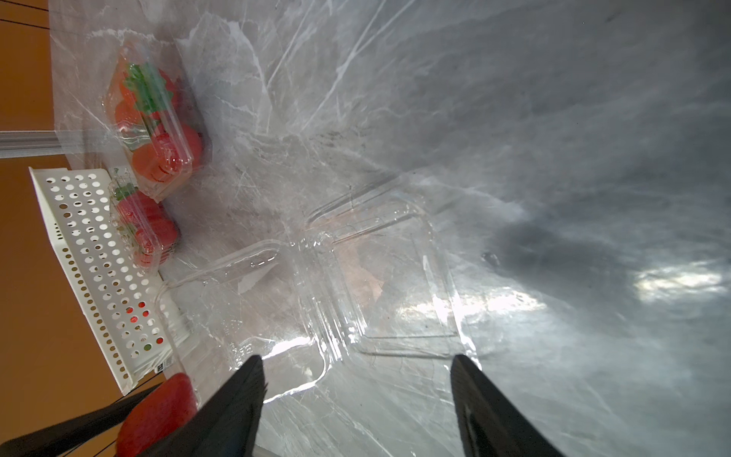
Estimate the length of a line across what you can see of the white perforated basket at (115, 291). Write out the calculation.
Actual span ≈ 33.5 cm
Opposite edges: (60, 168), (158, 370)
Apparent span = √((158 - 60)² + (370 - 168)²) = 225 px
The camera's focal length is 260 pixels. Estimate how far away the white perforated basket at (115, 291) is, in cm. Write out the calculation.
Distance = focal length · actual span / apparent span = 260 · 33.5 / 225 = 38.7 cm
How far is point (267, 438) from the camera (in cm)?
34.3
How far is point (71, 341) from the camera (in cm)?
57.4
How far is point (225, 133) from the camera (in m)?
0.21
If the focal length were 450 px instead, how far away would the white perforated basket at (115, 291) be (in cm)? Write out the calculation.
Distance = focal length · actual span / apparent span = 450 · 33.5 / 225 = 67.0 cm
